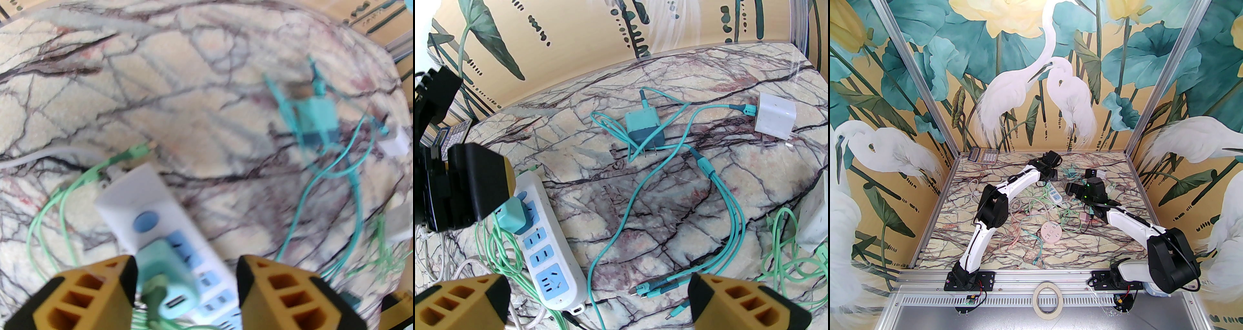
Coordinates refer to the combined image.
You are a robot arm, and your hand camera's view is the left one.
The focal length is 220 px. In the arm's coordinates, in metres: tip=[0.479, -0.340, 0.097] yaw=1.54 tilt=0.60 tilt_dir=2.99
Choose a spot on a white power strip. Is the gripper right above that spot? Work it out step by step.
White power strip: at (128, 197)
Going straight down, the gripper lands at: (170, 233)
Offset right in the picture: about -0.029 m
Offset up in the picture: about 0.025 m
Picture right, in the arm's axes = (cos(yaw), sin(yaw)) = (cos(1.54), sin(1.54)) = (0.031, 1.000)
Picture up, in the arm's axes = (-sin(yaw), cos(yaw)) = (-1.000, 0.031)
Move = offset right * picture right + offset up * picture up = -0.029 * (0.031, 1.000) + 0.025 * (-1.000, 0.031) = (-0.026, -0.028) m
Target = tip + move = (0.479, -0.340) + (-0.026, -0.028) = (0.453, -0.368) m
Length of the move = sqrt((-0.026)^2 + (-0.028)^2) = 0.038 m
Lined up (within 0.02 m)? 0.038 >= 0.02, so no
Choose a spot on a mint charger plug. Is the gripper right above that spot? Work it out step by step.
Mint charger plug: at (165, 271)
Going straight down, the gripper lands at: (170, 233)
Offset right in the picture: about -0.004 m
Offset up in the picture: about -0.020 m
Picture right, in the arm's axes = (cos(yaw), sin(yaw)) = (cos(1.54), sin(1.54)) = (0.031, 1.000)
Picture up, in the arm's axes = (-sin(yaw), cos(yaw)) = (-1.000, 0.031)
Move = offset right * picture right + offset up * picture up = -0.004 * (0.031, 1.000) + (-0.020) * (-1.000, 0.031) = (0.020, -0.005) m
Target = tip + move = (0.479, -0.340) + (0.020, -0.005) = (0.499, -0.345) m
Length of the move = sqrt(0.020^2 + (-0.005)^2) = 0.021 m
Lined up (within 0.02 m)? 0.021 >= 0.02, so no
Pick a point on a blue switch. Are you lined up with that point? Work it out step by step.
Blue switch: at (147, 221)
Going straight down, the gripper lands at: (170, 233)
Offset right in the picture: about -0.016 m
Offset up in the picture: about 0.008 m
Picture right, in the arm's axes = (cos(yaw), sin(yaw)) = (cos(1.54), sin(1.54)) = (0.031, 1.000)
Picture up, in the arm's axes = (-sin(yaw), cos(yaw)) = (-1.000, 0.031)
Move = offset right * picture right + offset up * picture up = -0.016 * (0.031, 1.000) + 0.008 * (-1.000, 0.031) = (-0.008, -0.016) m
Target = tip + move = (0.479, -0.340) + (-0.008, -0.016) = (0.471, -0.356) m
Length of the move = sqrt((-0.008)^2 + (-0.016)^2) = 0.018 m
Lined up (within 0.02 m)? 0.018 < 0.02, so yes
